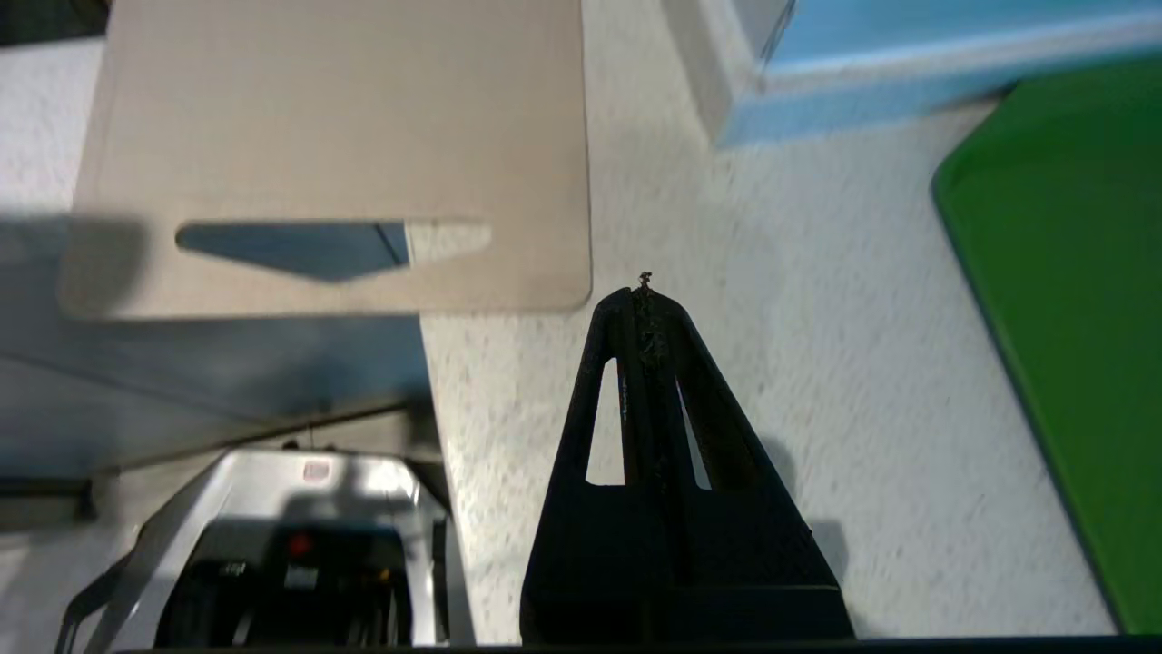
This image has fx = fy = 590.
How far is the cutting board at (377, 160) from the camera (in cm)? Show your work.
Actual size ~ 25.2 cm
Edges: (82, 160), (586, 160)
Size in the image = 586 - 82 = 504 px
Depth = focal length * actual size / size in the image = 590 * 25.2 / 504 = 29.5 cm
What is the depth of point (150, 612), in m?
0.764
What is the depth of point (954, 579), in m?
0.266
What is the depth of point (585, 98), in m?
0.322
